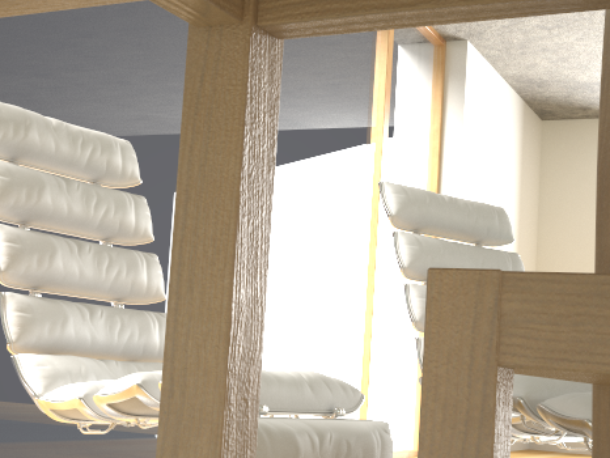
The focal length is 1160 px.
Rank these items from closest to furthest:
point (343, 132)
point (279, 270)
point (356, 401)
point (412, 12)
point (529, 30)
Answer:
1. point (412, 12)
2. point (356, 401)
3. point (279, 270)
4. point (343, 132)
5. point (529, 30)

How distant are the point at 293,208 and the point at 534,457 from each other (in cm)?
327

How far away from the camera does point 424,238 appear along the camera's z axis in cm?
335

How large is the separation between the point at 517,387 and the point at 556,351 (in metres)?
1.46

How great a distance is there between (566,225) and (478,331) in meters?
8.29

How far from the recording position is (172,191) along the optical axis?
13.2 ft

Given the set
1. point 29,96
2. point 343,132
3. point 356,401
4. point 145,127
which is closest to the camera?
point 356,401

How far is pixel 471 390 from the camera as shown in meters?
0.61

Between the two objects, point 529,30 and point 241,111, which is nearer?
point 241,111

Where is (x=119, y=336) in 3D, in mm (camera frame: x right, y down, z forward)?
(-427, 249, 2651)

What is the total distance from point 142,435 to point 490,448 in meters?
3.37

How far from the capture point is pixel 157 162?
3946 mm

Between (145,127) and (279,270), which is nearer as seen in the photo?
(145,127)

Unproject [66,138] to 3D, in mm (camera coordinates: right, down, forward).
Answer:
(-574, -219, 2762)

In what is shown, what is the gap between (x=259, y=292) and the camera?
0.85 meters

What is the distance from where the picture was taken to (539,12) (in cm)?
79

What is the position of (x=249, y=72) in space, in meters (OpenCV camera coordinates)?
(-0.04, -0.11, 0.84)

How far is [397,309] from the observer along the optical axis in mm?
6290

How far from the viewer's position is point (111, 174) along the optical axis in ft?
9.56

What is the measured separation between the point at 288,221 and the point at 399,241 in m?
1.68

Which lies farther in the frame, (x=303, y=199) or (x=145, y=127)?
(x=303, y=199)

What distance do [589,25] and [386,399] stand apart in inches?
93.4

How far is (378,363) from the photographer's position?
6.03 metres
